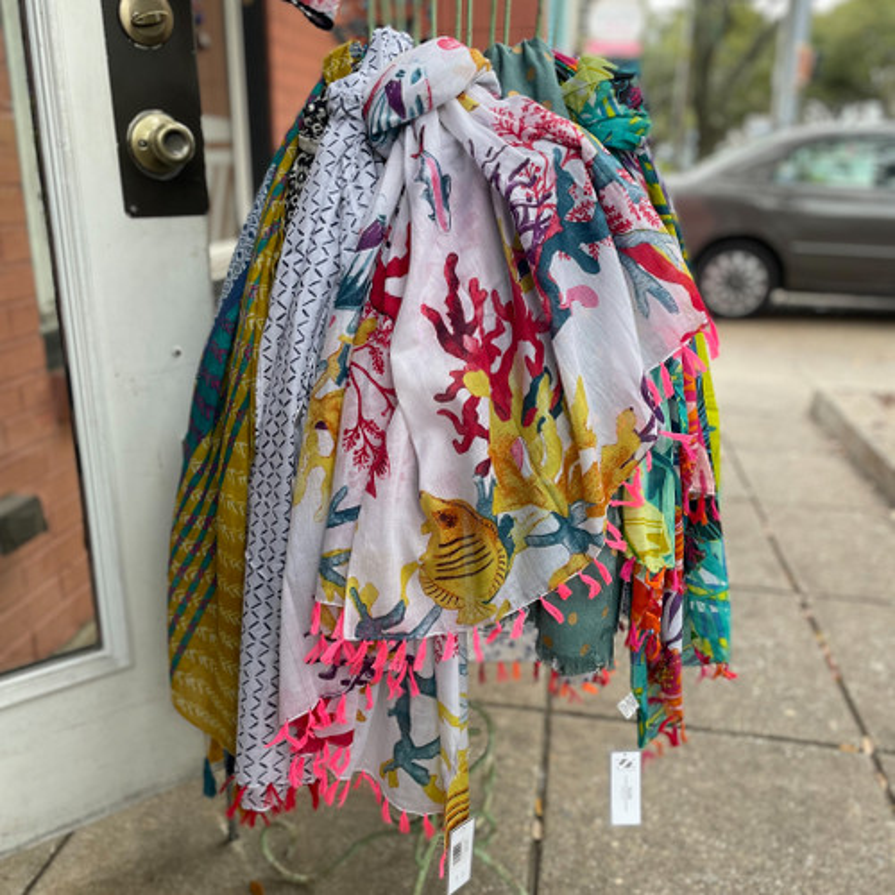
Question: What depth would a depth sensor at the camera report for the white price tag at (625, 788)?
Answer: Roughly 1.44 metres.

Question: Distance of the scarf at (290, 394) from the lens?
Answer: Roughly 1.26 metres.

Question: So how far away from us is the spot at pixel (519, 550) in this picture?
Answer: Roughly 1.24 metres.

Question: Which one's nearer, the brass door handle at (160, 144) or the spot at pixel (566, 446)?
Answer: The spot at pixel (566, 446).

